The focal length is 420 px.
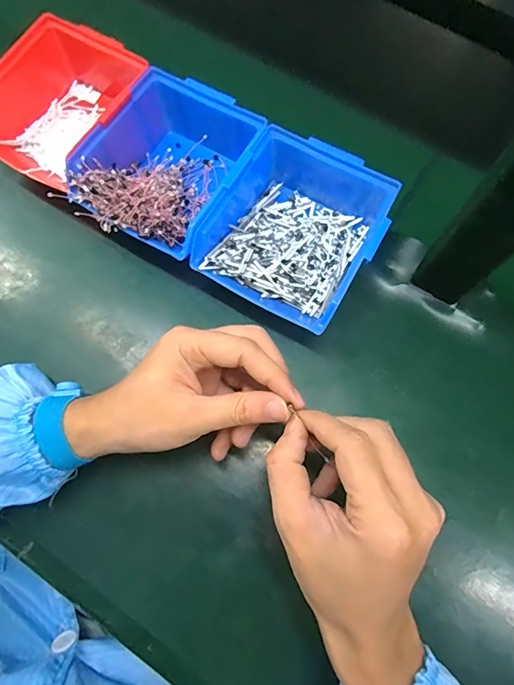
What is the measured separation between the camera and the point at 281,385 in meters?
0.247

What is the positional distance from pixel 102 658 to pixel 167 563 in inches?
5.33

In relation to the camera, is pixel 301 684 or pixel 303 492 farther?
pixel 301 684

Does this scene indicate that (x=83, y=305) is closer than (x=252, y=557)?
No

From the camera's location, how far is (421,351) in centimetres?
35.4

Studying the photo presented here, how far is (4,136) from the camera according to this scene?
392mm

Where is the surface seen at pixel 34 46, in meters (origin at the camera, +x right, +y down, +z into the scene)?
(-0.199, -0.266, 0.373)

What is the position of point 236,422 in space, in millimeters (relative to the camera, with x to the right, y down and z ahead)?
(-12, 49, 252)

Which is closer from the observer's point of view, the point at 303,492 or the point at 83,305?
the point at 303,492

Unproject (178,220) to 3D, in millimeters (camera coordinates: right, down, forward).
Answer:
(-68, -106, 360)

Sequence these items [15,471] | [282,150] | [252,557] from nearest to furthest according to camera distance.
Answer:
1. [15,471]
2. [252,557]
3. [282,150]

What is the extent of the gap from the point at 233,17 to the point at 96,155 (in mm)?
503

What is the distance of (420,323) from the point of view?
361mm

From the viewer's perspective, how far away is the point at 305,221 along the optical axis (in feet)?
1.251

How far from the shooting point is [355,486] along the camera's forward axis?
0.676 feet

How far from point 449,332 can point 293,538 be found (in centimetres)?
22.7

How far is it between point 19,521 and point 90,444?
10.9cm

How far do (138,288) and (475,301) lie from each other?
29.6 centimetres

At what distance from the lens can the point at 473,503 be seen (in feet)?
1.058

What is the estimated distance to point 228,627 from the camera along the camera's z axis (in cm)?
29.0

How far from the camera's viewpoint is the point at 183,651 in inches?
11.17

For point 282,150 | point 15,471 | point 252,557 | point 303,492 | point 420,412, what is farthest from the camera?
point 282,150

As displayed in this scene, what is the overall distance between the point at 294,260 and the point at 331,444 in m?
0.187
